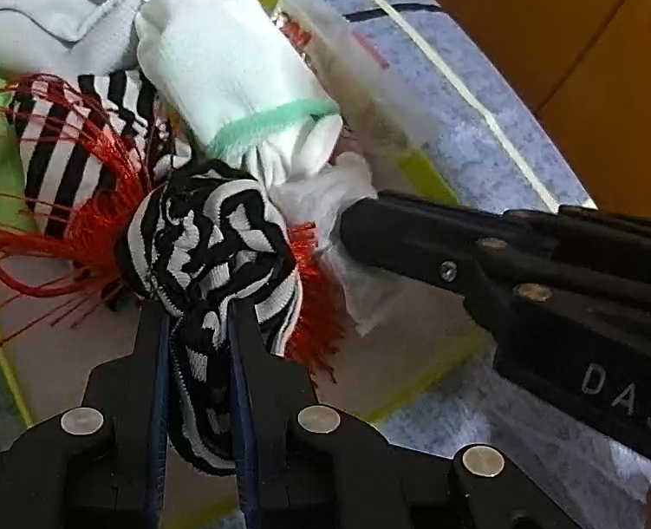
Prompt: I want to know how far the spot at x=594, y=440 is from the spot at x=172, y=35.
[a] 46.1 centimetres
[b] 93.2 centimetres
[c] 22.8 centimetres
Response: [c]

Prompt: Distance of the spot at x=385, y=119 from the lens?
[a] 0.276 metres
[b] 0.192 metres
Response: [b]

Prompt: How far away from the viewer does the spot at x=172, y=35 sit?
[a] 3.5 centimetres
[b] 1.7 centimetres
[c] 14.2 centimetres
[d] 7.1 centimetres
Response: [c]

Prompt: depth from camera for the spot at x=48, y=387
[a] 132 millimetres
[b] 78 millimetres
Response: [a]

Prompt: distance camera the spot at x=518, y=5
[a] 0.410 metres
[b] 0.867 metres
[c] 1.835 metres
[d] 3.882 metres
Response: [b]

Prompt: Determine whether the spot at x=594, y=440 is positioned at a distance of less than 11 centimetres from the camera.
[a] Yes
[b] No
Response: [b]

